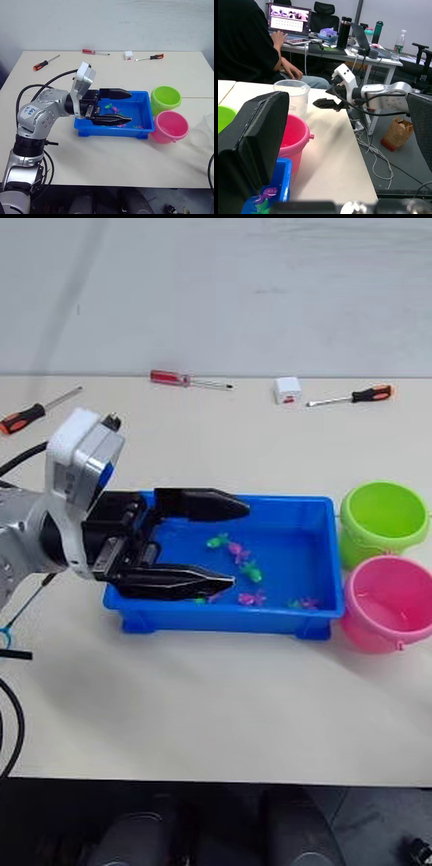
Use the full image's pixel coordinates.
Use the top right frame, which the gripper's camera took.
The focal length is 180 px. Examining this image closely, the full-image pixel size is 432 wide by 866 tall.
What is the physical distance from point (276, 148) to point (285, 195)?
13.0cm

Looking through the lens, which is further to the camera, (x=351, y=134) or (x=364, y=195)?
(x=351, y=134)

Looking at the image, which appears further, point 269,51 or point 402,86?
point 269,51

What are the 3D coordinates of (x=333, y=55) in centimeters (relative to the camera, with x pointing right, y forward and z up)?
(5.5, 109.4, 32.5)

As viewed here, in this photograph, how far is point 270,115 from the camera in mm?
71

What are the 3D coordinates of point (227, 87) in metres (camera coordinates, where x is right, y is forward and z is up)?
(-0.319, 0.590, 0.063)

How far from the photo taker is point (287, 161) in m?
0.240

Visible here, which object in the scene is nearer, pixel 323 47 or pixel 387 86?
pixel 387 86

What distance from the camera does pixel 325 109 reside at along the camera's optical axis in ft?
1.579

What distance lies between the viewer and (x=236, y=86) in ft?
1.994

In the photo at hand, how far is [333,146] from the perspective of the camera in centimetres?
39.7

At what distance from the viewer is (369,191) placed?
1.012 ft

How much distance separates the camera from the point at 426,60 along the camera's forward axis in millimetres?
1766

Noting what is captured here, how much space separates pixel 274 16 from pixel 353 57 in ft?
2.053

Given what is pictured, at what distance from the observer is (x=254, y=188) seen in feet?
0.220

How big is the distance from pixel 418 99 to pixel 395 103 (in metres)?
0.319

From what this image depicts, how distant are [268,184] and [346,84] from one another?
1.177 ft
